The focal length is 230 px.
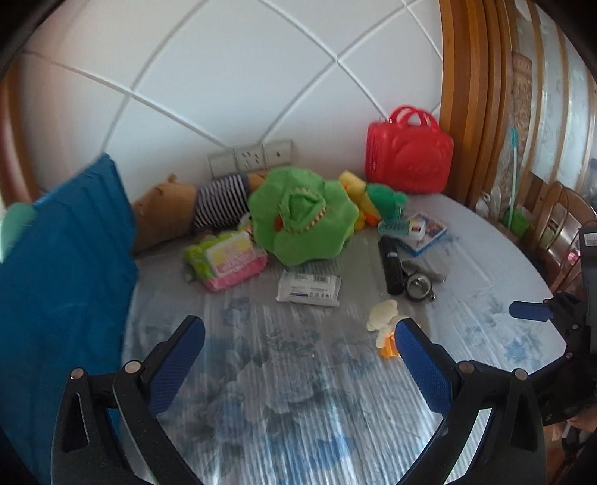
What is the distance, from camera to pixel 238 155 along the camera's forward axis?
60.4 centimetres

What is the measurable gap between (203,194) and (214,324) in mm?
326

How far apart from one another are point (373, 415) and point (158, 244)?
634 mm

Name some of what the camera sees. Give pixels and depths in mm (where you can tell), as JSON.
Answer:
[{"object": "green plush", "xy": [302, 216], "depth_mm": 435}, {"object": "white packet", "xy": [310, 285], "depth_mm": 412}, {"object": "red case", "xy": [409, 157], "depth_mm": 581}, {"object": "blue crate", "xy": [63, 261]}, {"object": "doll", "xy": [384, 325], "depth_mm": 331}, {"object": "brown plush", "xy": [164, 211], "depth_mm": 478}]

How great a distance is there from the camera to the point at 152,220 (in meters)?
0.474

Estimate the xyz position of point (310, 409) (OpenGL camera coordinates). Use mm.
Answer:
(18, -217, -264)

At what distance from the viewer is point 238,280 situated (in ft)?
1.445

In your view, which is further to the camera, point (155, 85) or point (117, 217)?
point (155, 85)

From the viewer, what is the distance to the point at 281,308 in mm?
398

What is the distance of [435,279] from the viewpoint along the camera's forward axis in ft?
1.359

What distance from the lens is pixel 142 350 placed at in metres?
0.324

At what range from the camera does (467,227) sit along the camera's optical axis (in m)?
0.554

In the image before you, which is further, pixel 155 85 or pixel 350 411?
pixel 155 85

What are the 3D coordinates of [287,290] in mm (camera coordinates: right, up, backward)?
(-17, -68, -407)

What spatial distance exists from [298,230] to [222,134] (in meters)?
0.377

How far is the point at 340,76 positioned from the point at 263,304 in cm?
66.2

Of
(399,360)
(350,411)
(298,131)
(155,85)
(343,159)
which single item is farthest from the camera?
(343,159)

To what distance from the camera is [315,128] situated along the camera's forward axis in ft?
2.047
